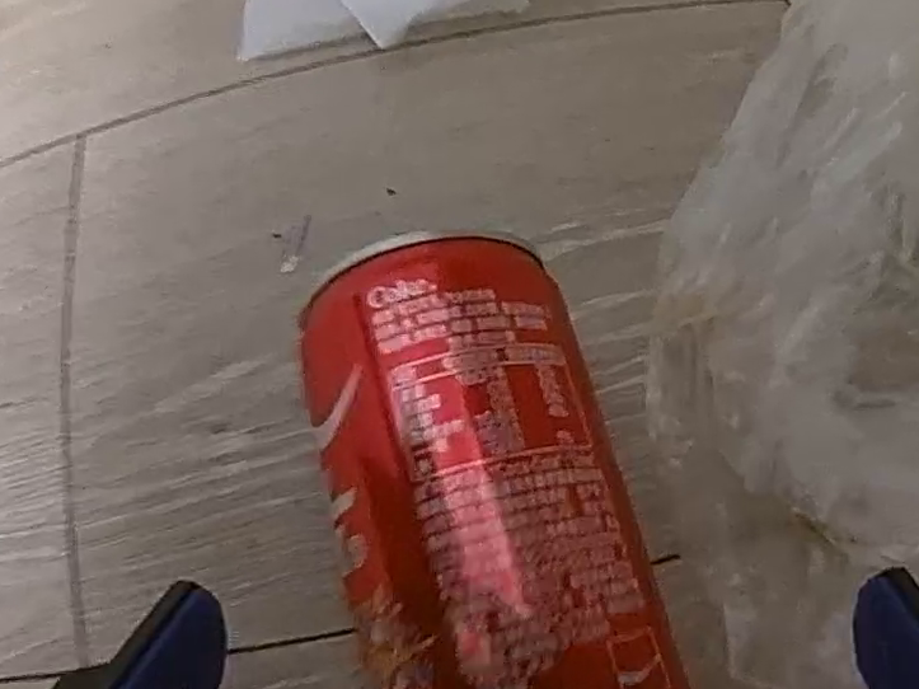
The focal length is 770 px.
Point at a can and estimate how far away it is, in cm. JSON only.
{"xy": [533, 617], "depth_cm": 11.5}
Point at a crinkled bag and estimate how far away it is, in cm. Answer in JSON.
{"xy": [876, 451], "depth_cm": 14.7}
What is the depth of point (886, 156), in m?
0.16
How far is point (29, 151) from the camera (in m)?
0.20
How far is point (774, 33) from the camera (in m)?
0.23
